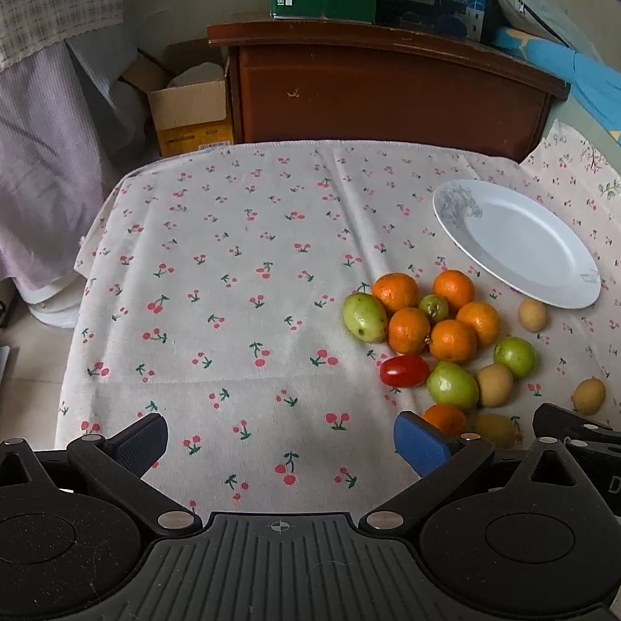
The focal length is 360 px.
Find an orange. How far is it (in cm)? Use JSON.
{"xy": [409, 326], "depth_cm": 21.6}
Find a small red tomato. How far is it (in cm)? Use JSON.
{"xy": [401, 371], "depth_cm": 20.9}
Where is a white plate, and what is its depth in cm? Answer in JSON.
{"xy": [505, 231], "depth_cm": 31.1}
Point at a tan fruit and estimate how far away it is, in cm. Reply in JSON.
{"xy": [494, 380], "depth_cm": 19.5}
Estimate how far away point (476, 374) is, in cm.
20.7
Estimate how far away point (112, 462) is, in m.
0.080
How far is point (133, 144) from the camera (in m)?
0.496
